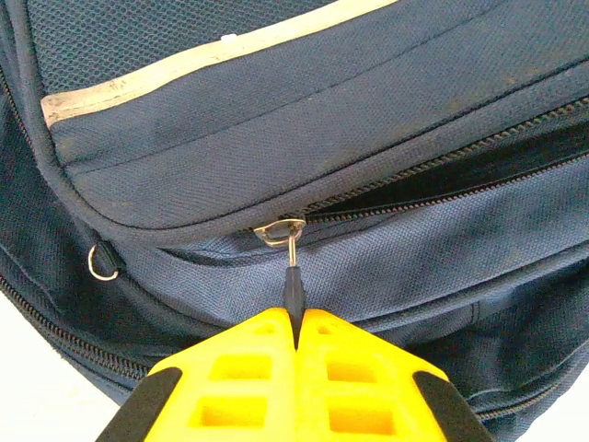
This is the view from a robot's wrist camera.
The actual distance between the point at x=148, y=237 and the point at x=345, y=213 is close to 6 centimeters.
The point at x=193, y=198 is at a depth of 10 centimeters.
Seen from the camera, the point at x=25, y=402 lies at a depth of 15 centimeters.
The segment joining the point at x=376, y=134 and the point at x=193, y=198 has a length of 5 centimeters.
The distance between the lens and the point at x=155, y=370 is 6 centimeters.
